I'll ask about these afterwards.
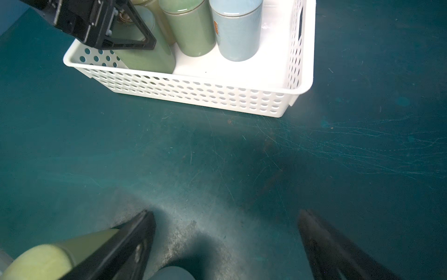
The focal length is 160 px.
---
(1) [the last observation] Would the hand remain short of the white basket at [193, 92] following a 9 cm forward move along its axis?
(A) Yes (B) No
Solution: A
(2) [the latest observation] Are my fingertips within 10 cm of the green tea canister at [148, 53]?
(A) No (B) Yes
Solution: A
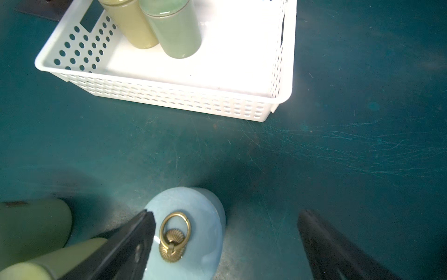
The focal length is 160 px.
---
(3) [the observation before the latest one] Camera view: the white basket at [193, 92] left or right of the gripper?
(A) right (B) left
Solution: B
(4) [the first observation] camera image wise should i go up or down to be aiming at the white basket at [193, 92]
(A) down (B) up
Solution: B
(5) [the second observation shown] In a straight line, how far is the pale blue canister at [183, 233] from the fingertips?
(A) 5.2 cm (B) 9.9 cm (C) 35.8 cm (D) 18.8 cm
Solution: A
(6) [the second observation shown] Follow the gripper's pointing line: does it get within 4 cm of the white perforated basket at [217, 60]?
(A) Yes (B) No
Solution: B
